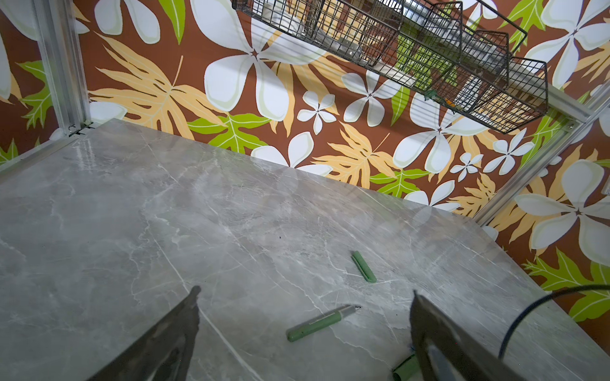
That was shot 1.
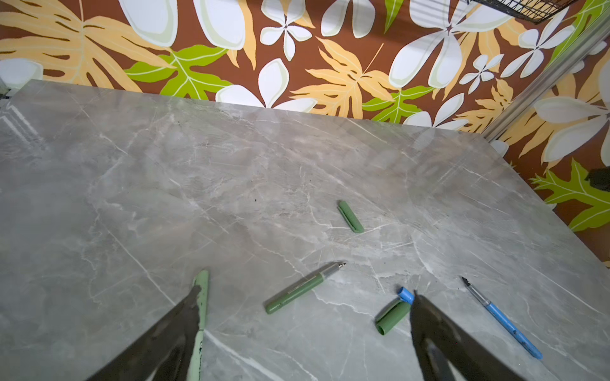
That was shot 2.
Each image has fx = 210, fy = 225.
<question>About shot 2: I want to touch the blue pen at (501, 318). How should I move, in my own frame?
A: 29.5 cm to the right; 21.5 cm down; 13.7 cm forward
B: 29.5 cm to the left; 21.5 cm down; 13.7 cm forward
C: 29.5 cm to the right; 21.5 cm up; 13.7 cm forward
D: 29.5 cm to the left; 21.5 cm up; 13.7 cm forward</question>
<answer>A</answer>
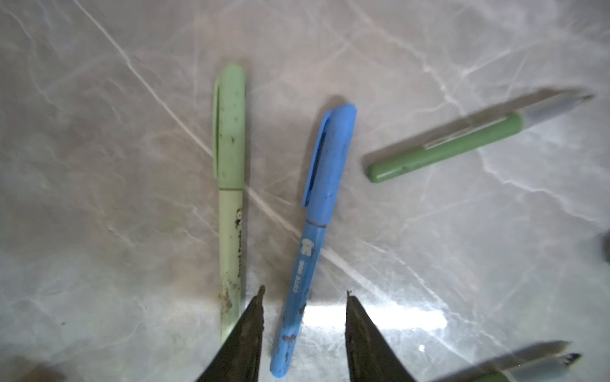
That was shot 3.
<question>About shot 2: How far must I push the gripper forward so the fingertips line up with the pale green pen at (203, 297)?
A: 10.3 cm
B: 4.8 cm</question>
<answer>A</answer>
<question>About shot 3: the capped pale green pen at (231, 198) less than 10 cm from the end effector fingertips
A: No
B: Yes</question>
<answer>B</answer>
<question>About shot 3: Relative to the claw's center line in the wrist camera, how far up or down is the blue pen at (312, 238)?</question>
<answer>1.8 cm up</answer>
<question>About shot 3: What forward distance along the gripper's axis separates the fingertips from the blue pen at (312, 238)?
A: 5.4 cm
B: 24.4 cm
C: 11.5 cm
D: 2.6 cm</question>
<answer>D</answer>
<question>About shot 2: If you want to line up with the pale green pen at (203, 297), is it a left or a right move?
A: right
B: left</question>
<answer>B</answer>
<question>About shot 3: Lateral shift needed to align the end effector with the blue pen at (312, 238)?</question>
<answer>0.5 cm to the right</answer>
